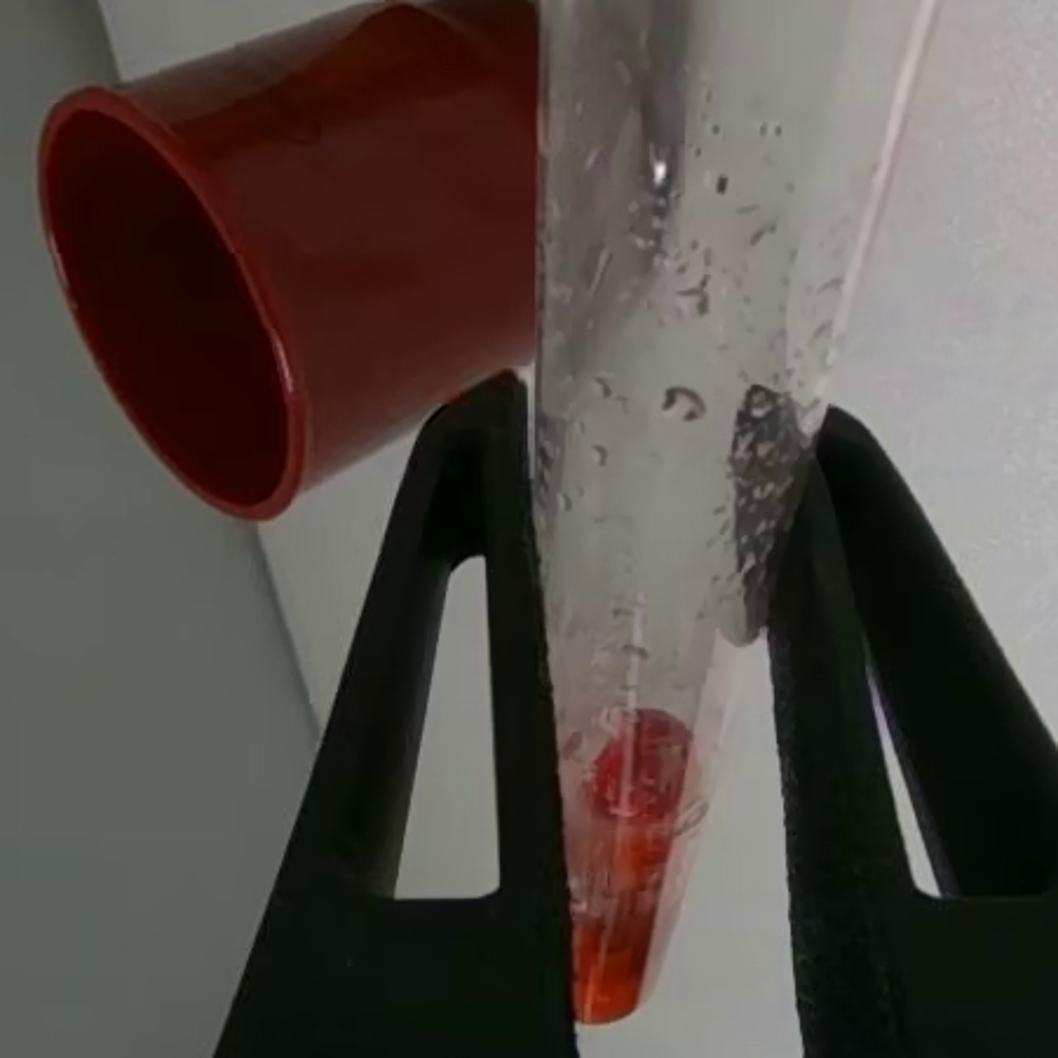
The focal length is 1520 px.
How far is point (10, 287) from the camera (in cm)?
44.2
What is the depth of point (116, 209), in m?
0.29
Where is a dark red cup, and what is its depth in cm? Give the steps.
Pixel: (289, 188)
Edges: (265, 38), (384, 440)
Apparent size = sqrt((384 - 265)**2 + (440 - 38)**2) = 419 px
Real size ~ 7.3 cm
Distance = focal length * real size / apparent size = 1520 * 7.3 / 419 = 26.5 cm
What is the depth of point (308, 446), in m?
0.26
